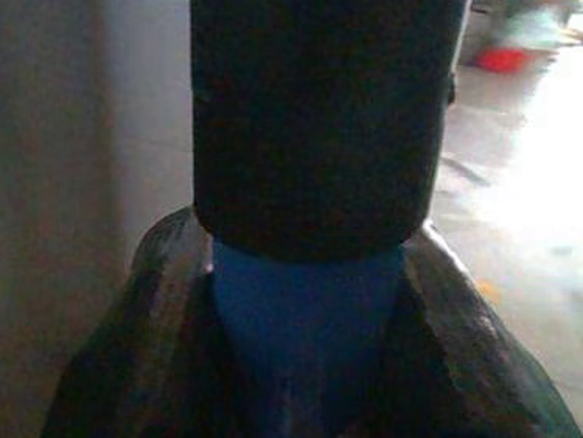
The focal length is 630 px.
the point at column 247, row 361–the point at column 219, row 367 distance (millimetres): 3
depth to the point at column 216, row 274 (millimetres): 69
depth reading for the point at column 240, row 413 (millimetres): 76
